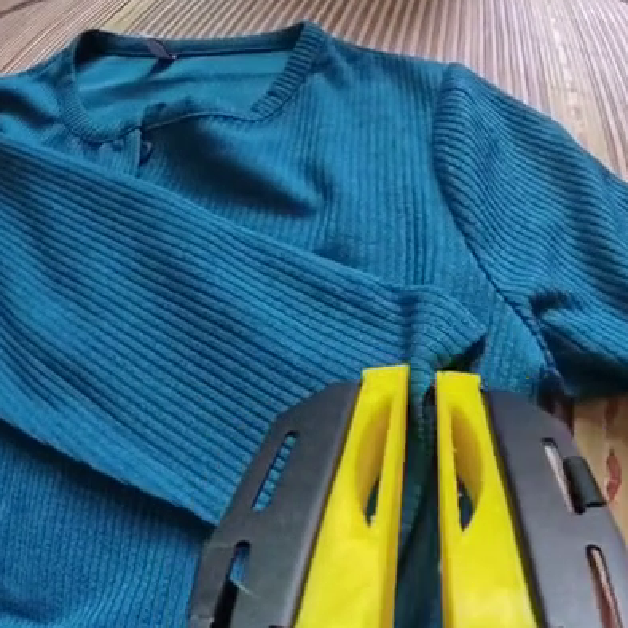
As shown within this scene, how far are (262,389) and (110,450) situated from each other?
73 mm

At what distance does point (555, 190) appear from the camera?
212 millimetres

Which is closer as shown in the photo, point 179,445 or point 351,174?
point 179,445

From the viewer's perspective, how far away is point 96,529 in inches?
6.66

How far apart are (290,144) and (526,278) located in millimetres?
149

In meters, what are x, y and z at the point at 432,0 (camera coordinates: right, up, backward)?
(0.088, 0.287, -0.348)

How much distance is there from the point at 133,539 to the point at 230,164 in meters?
0.19

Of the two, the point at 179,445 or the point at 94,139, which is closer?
the point at 179,445

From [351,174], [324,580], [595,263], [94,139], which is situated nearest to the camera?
[324,580]

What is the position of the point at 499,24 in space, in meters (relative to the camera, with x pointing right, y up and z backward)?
(0.139, 0.252, -0.319)

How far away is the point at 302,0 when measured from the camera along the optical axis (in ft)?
1.18

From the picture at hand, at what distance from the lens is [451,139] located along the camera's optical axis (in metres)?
0.22

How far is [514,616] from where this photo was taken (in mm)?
51

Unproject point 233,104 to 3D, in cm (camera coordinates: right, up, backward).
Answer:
(-5.5, 13.1, -27.3)

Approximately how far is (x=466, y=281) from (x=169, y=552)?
0.544ft

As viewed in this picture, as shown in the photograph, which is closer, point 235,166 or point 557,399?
point 557,399

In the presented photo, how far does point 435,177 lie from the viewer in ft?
0.73

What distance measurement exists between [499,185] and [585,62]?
0.19 metres

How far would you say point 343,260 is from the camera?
206 millimetres

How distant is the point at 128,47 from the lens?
0.33m

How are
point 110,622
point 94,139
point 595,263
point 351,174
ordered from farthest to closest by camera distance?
point 94,139
point 351,174
point 595,263
point 110,622

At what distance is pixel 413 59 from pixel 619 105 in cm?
15.2

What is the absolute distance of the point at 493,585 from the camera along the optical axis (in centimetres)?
5.6
